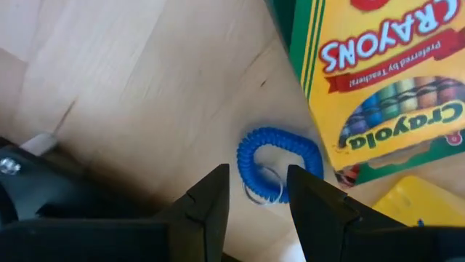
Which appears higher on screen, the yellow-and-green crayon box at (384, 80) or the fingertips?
the yellow-and-green crayon box at (384, 80)
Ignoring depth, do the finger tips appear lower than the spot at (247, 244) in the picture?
no
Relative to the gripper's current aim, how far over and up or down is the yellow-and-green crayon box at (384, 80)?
right 6 centimetres, up 4 centimetres
